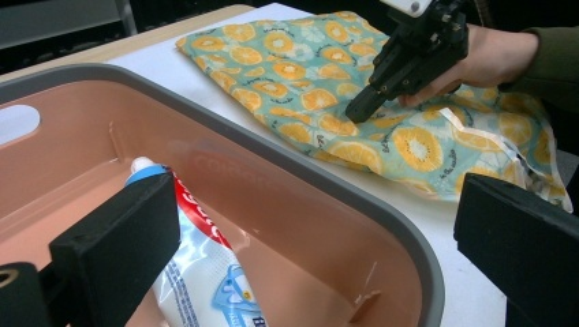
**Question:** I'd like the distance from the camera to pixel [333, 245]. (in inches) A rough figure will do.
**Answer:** Roughly 7 in.

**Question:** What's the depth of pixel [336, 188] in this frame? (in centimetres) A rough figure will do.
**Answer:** 16 cm from the camera.

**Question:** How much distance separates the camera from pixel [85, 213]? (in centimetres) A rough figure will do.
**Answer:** The depth is 22 cm.

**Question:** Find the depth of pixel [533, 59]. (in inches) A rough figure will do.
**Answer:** Somewhere near 12 in.

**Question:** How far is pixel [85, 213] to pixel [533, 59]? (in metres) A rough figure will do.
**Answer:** roughly 0.44 m

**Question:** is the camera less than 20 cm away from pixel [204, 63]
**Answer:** no

